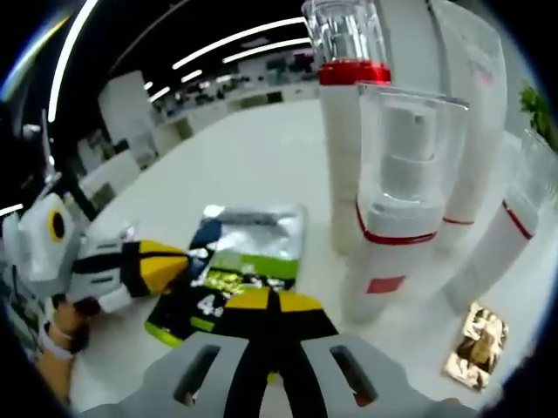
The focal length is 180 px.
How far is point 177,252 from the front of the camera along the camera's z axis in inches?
5.99

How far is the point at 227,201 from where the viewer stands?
8.91 inches

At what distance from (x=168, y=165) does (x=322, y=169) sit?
406mm

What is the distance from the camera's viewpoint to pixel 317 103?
0.644 metres

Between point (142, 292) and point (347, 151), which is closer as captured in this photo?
point (347, 151)

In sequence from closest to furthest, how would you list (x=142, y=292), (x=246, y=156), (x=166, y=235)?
(x=142, y=292), (x=166, y=235), (x=246, y=156)

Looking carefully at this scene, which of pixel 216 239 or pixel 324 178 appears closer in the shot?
pixel 216 239

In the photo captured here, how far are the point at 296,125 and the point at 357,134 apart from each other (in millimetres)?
382

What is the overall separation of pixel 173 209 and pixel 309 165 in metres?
0.208

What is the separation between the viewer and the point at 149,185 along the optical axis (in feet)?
1.166

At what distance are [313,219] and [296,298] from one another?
0.094 metres

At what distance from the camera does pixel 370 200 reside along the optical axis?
0.048 m

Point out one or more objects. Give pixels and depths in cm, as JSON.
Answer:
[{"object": "bottles", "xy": [384, 218], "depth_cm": 4.4}]

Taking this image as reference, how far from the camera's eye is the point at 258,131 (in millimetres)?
446

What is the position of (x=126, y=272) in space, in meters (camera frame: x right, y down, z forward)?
(-0.128, 0.054, 0.113)

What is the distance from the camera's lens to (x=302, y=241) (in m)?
0.154

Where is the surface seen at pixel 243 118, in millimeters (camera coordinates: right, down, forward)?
(-128, -351, 647)

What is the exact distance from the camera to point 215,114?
2.288 metres
